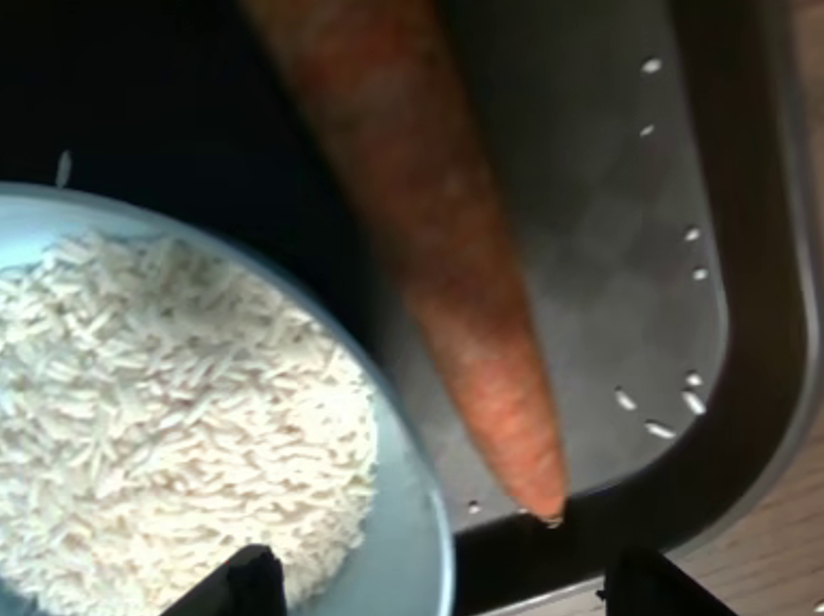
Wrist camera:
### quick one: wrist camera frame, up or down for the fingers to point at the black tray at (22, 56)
Up

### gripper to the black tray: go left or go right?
Left

